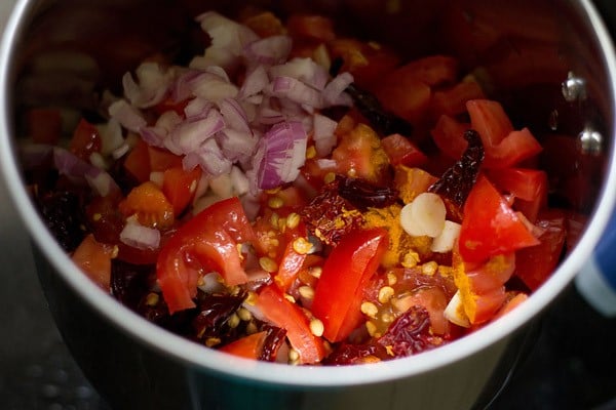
Tell me the distance between the peeled garlic clove near (424, 215) and the chopped tomato near (347, 281).
Answer: 21 millimeters
What distance is point (274, 59) from the camera at?
[A] 139 millimeters
[B] 273 millimeters
Answer: [B] 273 millimeters
Can you tell how far the chopped tomato near (347, 281) is from the camera?
[A] 80 millimeters
[B] 47 millimeters
[C] 237 millimeters
[D] 138 millimeters
Answer: [C] 237 millimeters
The peeled garlic clove near (424, 215): less than 100 millimeters from camera?
[A] Yes
[B] No
Answer: [B] No
Could you estimate how far point (227, 126) is from the camera?
[A] 2092 millimeters
[B] 257 millimeters
[C] 1039 millimeters
[D] 516 millimeters
Answer: [B] 257 millimeters
How far into the scene is point (308, 304), counting from the camera?
[A] 243 millimeters
[B] 352 millimeters
Answer: [A] 243 millimeters
Report the depth value at point (396, 337).
[A] 83 millimeters
[B] 138 millimeters
[C] 231 millimeters
Answer: [C] 231 millimeters
Say how far point (396, 337) is from point (227, 126).
[A] 28 millimeters
[B] 13 millimeters
[C] 134 millimeters
[D] 62 millimeters
Answer: [D] 62 millimeters
